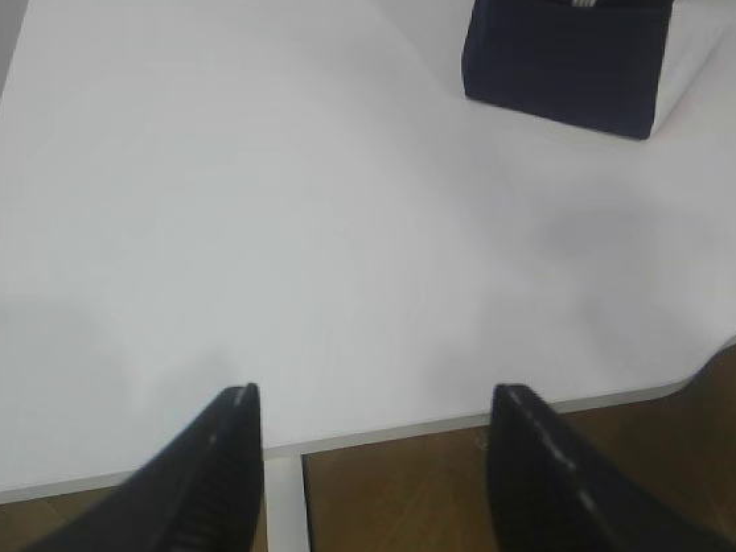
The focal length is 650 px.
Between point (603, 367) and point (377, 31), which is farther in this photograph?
point (377, 31)

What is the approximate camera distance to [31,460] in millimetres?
332

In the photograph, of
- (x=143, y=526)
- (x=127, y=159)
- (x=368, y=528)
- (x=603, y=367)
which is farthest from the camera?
(x=368, y=528)

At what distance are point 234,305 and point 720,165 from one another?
0.332m

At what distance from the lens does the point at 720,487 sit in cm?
106.8

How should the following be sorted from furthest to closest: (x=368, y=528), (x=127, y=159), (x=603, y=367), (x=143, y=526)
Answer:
(x=368, y=528), (x=127, y=159), (x=603, y=367), (x=143, y=526)

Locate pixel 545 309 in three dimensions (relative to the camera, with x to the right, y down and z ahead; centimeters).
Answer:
(10.2, 1.9, 37.7)

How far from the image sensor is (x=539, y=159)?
44.7 cm

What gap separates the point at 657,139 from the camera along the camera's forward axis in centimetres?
45.6

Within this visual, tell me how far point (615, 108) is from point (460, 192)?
0.125m

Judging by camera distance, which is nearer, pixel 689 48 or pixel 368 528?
pixel 689 48

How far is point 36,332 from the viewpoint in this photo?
37.5 centimetres

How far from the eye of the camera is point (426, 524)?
3.373ft

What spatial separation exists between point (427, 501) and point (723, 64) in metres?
0.772

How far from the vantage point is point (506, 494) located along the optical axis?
0.108 meters

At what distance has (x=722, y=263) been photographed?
1.283ft

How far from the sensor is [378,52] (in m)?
0.523

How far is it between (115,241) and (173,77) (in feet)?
0.537

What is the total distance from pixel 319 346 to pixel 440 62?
0.880 feet

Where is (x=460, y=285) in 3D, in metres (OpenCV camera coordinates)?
(0.055, 0.006, 0.388)

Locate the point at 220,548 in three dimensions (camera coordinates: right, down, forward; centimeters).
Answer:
(-2.1, 3.8, 9.3)

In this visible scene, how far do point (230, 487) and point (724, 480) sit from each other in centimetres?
118.6

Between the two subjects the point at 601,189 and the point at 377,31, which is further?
the point at 377,31
